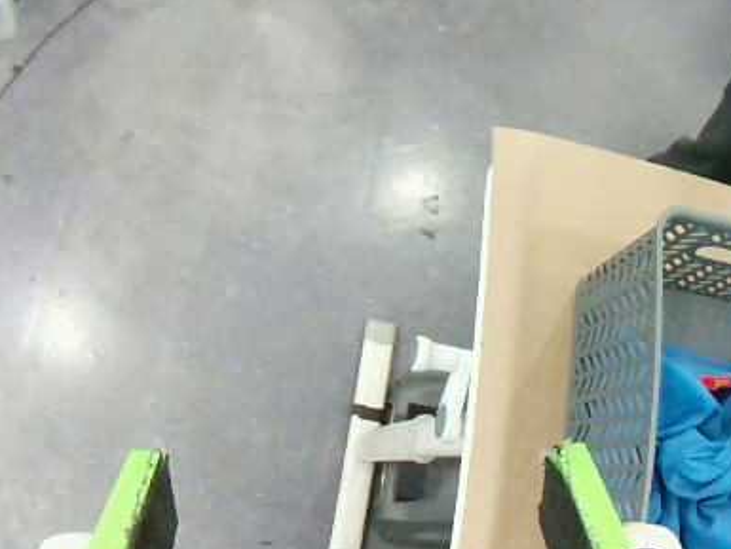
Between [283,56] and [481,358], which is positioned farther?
[283,56]

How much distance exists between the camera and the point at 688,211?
1.393ft

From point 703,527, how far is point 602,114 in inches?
55.81

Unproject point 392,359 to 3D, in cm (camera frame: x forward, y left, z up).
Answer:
(133.8, -5.2, -16.6)

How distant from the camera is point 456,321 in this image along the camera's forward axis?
1.418 metres

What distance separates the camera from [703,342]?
0.541m

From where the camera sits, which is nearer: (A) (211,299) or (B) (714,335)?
(B) (714,335)

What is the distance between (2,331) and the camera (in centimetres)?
122.6

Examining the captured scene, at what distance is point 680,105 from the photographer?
171.1cm

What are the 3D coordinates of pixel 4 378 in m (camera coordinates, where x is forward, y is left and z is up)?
(1.204, 0.696, -0.211)

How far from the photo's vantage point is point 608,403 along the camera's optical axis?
1.440 feet

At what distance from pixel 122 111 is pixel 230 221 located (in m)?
0.345

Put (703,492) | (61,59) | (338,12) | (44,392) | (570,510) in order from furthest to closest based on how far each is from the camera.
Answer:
(338,12) → (61,59) → (44,392) → (703,492) → (570,510)

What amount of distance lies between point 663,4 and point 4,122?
180.3 cm

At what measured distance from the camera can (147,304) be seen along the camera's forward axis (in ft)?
4.265

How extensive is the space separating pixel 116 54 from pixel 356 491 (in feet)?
3.469

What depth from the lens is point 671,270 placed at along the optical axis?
51.3cm
